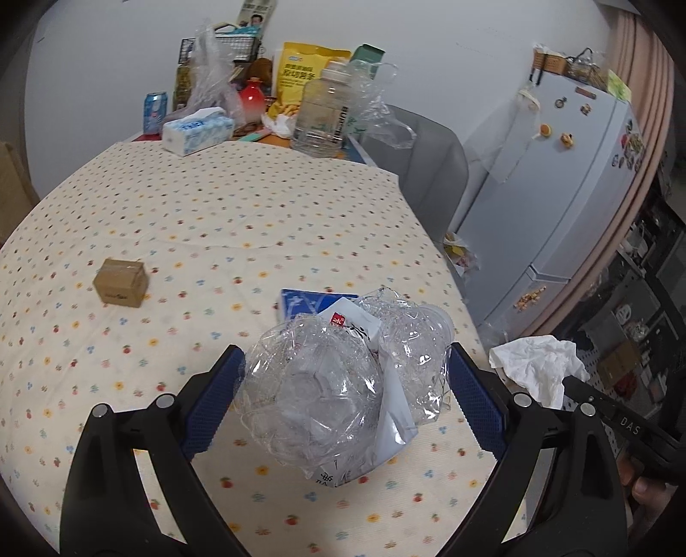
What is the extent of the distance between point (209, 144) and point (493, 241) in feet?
3.94

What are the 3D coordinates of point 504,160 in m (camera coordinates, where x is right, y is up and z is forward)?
(0.744, 0.524, 0.963)

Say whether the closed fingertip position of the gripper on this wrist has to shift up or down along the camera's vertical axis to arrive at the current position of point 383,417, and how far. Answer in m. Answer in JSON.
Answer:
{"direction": "down", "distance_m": 0.020}

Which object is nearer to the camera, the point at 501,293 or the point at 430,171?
the point at 430,171

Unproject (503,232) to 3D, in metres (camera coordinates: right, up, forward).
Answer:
(0.743, 0.194, 1.049)

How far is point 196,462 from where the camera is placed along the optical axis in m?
0.12

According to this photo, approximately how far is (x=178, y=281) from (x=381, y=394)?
0.21 metres

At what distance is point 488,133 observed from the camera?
0.96 metres

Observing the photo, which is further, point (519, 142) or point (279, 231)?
point (519, 142)

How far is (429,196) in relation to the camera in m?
1.01

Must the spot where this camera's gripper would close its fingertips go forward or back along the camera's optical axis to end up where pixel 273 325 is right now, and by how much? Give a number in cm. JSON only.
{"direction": "forward", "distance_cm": 8.5}

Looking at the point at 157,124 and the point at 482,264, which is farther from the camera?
the point at 482,264

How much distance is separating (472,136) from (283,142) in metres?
0.90

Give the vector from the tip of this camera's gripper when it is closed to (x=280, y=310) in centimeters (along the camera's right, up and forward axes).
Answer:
(-5.5, 0.3, 9.8)

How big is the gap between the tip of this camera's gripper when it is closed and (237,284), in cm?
14.5

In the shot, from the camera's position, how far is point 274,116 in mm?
666

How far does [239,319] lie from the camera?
20.9cm

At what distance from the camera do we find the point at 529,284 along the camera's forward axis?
90.5cm

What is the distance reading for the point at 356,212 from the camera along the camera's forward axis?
403 mm

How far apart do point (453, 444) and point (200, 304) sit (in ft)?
0.81

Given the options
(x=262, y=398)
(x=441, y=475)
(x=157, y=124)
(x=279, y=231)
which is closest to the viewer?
(x=262, y=398)

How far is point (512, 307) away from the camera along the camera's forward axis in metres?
1.00

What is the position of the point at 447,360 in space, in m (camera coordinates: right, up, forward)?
(0.049, -0.040, 0.111)

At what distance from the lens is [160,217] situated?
268 mm

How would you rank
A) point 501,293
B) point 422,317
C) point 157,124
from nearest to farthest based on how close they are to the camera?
point 422,317
point 157,124
point 501,293

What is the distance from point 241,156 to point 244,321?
38.5 centimetres

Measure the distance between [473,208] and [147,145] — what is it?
139.2cm
